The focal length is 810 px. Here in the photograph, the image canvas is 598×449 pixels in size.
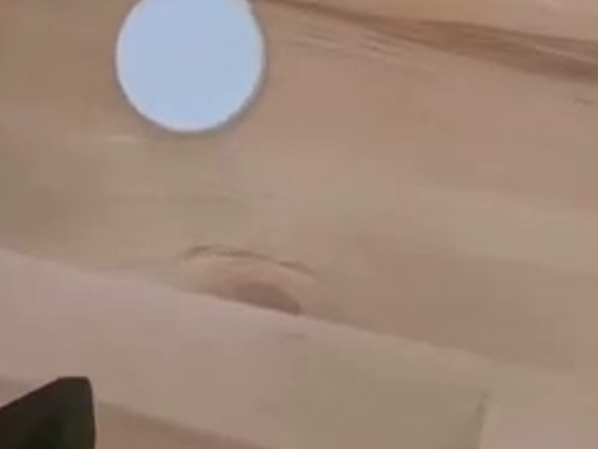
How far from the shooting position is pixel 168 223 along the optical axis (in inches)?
9.96

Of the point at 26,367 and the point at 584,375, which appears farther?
the point at 26,367

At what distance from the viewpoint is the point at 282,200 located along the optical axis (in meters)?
0.248

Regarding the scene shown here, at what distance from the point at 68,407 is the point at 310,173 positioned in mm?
160

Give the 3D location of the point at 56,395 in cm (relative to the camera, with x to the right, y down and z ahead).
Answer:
(-3.0, 2.1, 9.7)

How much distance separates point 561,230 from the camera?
0.780 feet

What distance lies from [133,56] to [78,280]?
0.072 meters

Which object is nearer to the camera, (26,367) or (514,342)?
(514,342)

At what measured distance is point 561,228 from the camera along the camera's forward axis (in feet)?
0.780

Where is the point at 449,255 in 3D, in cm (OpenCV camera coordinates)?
(4.5, 1.0, 24.2)

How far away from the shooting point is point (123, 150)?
25.5cm

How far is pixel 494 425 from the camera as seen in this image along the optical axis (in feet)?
0.786

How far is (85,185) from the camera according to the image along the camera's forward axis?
25.7 centimetres

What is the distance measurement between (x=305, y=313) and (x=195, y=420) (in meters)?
0.049

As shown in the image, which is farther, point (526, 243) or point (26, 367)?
point (26, 367)

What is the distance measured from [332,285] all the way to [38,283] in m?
0.095

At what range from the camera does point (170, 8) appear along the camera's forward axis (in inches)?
9.85

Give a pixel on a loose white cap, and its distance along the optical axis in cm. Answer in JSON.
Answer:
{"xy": [190, 58], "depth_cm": 24.9}
